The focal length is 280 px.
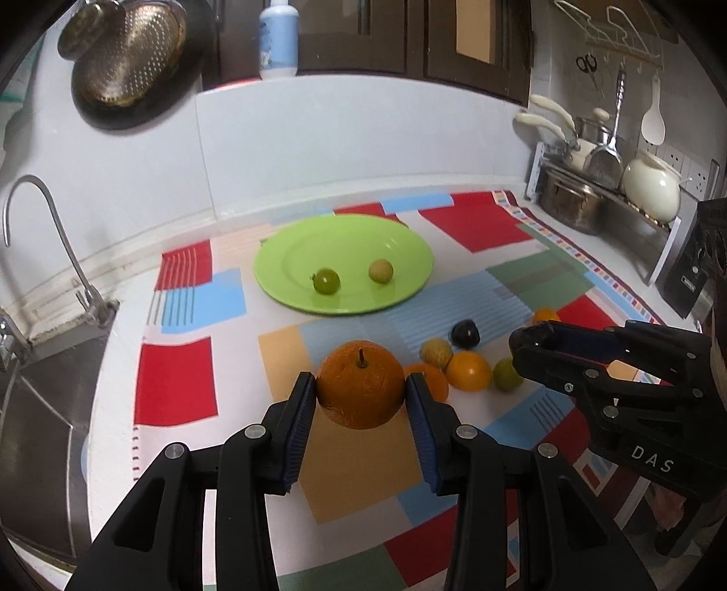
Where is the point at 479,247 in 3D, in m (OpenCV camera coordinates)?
(0.181, -0.093, 0.391)

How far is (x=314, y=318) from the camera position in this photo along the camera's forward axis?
27.9cm

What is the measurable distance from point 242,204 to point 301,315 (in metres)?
0.24

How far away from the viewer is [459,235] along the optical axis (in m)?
0.42

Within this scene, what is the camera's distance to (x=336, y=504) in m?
0.15

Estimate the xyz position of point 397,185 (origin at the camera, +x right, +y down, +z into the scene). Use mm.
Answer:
(67, -222, 465)

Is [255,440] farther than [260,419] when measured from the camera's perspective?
No

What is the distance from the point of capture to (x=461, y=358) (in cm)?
20.8

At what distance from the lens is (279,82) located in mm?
286

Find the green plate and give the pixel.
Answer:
[343,266]

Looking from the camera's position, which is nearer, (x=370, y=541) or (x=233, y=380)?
(x=370, y=541)

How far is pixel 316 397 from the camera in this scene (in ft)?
0.39

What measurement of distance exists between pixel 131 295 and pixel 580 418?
57.3 cm

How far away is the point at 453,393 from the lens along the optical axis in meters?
0.21

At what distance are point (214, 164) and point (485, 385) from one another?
435mm

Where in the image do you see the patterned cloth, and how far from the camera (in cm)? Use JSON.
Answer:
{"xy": [181, 386], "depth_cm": 20.8}

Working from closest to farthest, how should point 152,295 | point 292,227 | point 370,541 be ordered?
point 370,541 < point 152,295 < point 292,227

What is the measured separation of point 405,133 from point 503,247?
25.7cm

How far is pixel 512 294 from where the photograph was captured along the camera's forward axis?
12.17 inches
